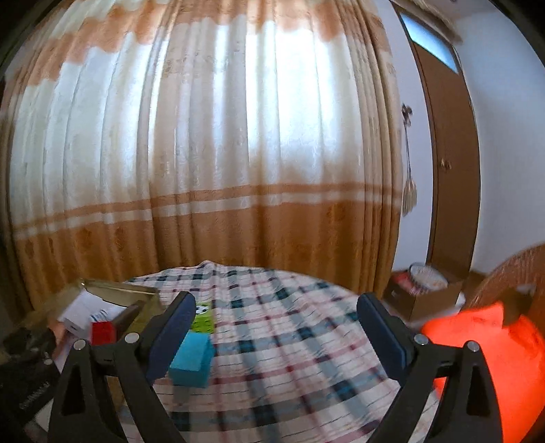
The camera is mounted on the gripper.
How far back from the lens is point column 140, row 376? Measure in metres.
about 0.043 m
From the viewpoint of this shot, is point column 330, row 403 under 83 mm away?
nope
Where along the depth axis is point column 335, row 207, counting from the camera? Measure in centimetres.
about 79.5 cm
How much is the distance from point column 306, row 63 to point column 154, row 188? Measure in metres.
about 0.702 m
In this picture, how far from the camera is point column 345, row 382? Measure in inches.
about 6.3 in
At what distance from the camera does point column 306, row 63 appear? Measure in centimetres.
about 63.8 cm
